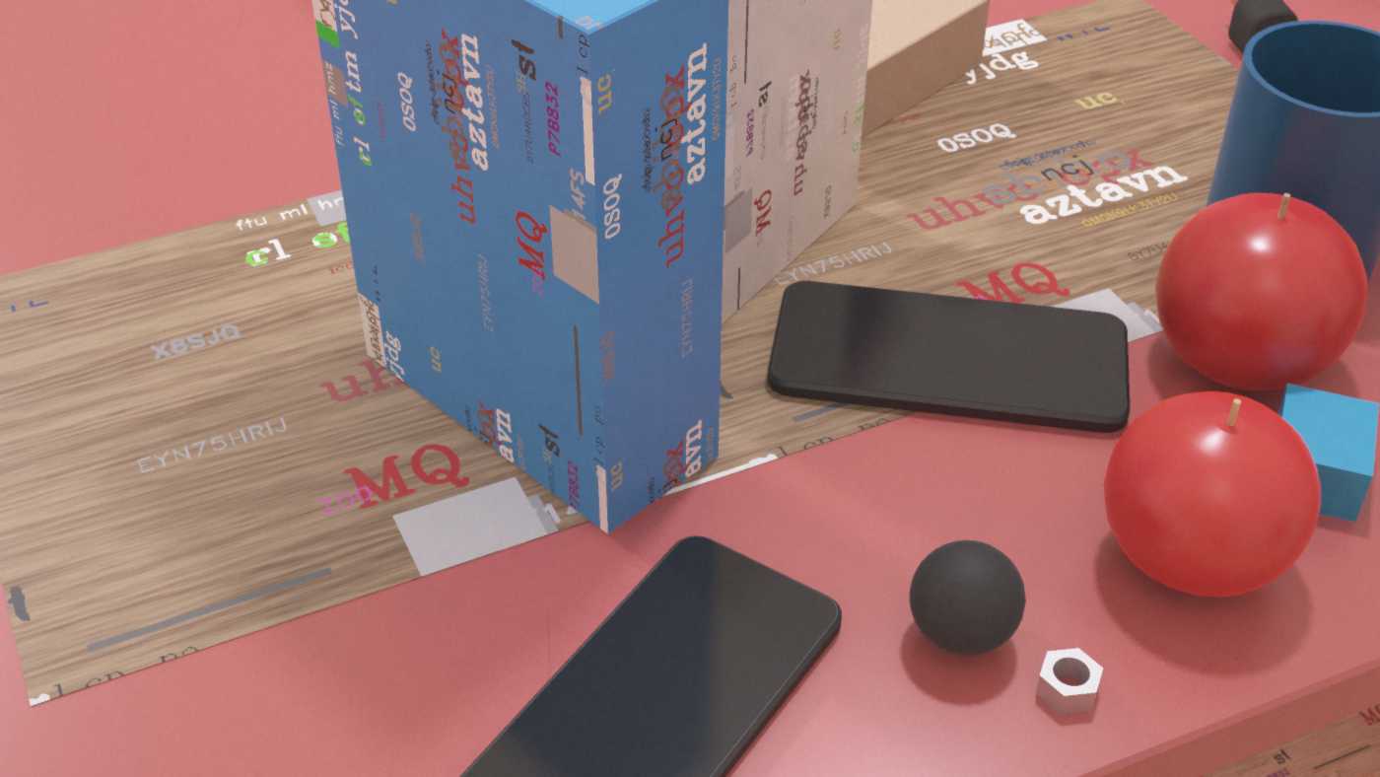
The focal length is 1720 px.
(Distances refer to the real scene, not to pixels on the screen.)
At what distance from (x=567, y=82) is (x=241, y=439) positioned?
24.1 centimetres

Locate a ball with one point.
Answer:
(967, 598)

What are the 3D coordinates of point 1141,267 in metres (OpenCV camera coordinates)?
(0.202, -0.054, 0.768)

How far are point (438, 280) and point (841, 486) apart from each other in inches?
6.80

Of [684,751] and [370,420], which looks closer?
[684,751]

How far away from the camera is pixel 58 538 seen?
0.640 metres

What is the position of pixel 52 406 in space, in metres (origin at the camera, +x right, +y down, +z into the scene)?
(-0.257, 0.007, 0.695)

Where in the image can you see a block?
(1336, 444)

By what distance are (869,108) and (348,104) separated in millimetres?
300

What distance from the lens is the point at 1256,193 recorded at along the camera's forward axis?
0.693m

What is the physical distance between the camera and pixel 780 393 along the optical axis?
700 mm

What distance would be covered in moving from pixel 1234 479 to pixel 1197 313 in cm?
11.2

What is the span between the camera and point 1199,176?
0.822 m

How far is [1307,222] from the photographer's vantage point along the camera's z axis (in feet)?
2.194

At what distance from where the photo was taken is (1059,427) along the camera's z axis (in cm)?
68.6

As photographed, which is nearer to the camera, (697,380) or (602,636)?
(602,636)

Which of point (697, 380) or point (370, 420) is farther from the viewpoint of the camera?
point (370, 420)

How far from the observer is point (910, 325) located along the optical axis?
2.373ft

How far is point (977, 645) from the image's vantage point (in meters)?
0.581
